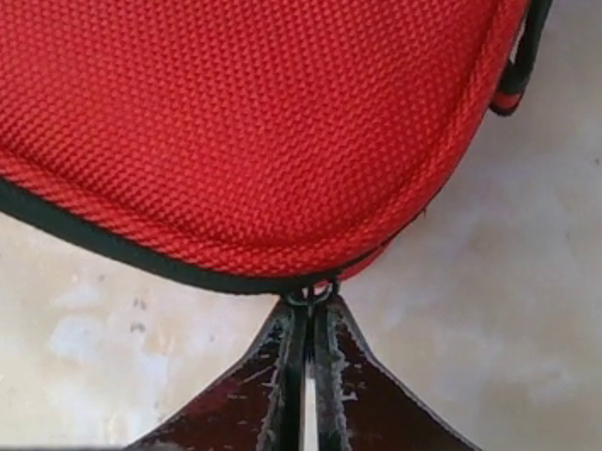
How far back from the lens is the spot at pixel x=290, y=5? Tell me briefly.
In this image, the depth of the spot at pixel x=290, y=5 is roughly 0.13 m.
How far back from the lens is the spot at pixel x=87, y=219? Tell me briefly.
In this image, the depth of the spot at pixel x=87, y=219 is roughly 0.13 m.
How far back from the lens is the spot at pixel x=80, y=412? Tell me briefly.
In this image, the depth of the spot at pixel x=80, y=412 is roughly 0.22 m.
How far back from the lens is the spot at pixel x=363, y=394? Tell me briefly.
In this image, the depth of the spot at pixel x=363, y=394 is roughly 0.09 m.
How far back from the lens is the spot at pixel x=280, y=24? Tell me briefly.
In this image, the depth of the spot at pixel x=280, y=24 is roughly 0.13 m.
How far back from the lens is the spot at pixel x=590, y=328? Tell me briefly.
In this image, the depth of the spot at pixel x=590, y=328 is roughly 0.21 m.
